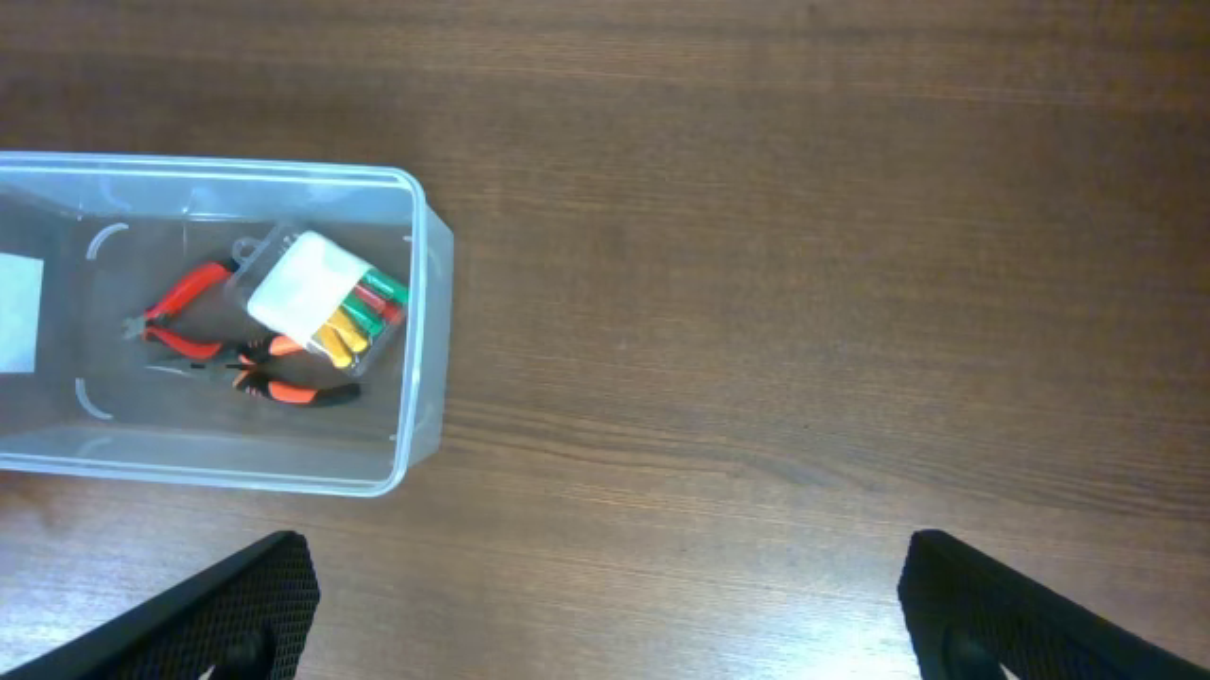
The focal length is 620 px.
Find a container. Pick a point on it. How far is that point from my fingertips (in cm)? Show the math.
Where the fingertips would meet: at (598, 563), depth ≈ 9.5 cm
Container: at (116, 220), depth ≈ 46.1 cm
Forward = object depth - fingertip depth = 46.1 - 9.5 = 36.6 cm
Right of the fingertips ≈ -36.7 cm
Down from the fingertips ≈ -12.5 cm
Distance = sqrt(forward^2 + right^2 + down^2) = sqrt(36.6^2 + (-36.7)^2 + (-12.5)^2) = 53.3 cm
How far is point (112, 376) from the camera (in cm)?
45.7
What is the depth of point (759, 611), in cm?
41.7
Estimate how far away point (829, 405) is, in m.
0.421
